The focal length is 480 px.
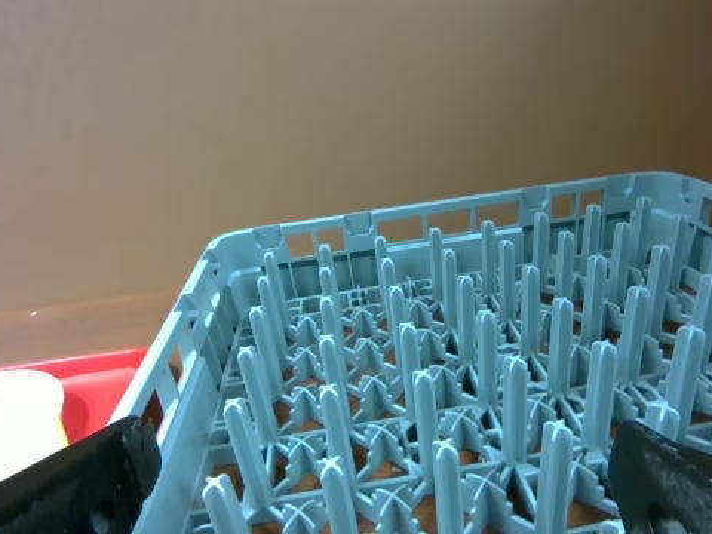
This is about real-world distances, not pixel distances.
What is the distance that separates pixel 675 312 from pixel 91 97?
0.628 m

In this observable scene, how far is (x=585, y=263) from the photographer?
1.617 ft

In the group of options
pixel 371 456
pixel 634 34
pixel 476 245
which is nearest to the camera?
pixel 371 456

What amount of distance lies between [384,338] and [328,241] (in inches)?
5.11

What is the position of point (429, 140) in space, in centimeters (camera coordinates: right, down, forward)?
(9.0, -15.4, 57.8)

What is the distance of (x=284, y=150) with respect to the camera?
571 mm

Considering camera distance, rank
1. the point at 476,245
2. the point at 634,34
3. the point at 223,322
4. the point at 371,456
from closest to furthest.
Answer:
the point at 371,456, the point at 223,322, the point at 476,245, the point at 634,34

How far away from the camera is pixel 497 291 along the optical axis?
0.486 meters

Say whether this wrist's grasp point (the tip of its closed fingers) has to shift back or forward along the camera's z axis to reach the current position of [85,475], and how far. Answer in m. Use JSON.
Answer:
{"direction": "back", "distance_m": 0.019}

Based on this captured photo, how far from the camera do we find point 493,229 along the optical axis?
0.470 m

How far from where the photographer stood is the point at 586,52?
0.551m

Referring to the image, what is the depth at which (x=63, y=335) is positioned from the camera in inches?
22.33

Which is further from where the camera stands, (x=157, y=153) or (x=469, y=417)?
(x=157, y=153)

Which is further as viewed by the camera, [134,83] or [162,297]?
[162,297]

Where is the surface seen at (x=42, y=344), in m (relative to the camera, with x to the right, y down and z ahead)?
(-0.354, 0.088, 0.558)

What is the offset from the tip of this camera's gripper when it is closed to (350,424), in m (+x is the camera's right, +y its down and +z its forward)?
(-0.008, 0.080, 0.254)

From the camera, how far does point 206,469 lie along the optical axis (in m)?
0.328

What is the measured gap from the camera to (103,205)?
0.581 meters

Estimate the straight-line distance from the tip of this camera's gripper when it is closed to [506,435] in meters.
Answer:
0.220

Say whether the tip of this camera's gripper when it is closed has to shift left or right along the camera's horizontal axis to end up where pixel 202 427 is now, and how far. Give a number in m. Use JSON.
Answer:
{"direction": "left", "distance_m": 0.109}

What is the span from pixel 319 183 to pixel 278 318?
0.203 meters

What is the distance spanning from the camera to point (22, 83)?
524mm

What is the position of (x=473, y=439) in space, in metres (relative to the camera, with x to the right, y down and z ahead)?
(0.079, 0.115, 0.316)

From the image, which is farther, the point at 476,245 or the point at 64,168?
the point at 64,168

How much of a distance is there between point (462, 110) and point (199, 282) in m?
0.365

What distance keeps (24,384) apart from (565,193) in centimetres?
53.9

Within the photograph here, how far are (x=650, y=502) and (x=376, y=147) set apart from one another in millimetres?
531
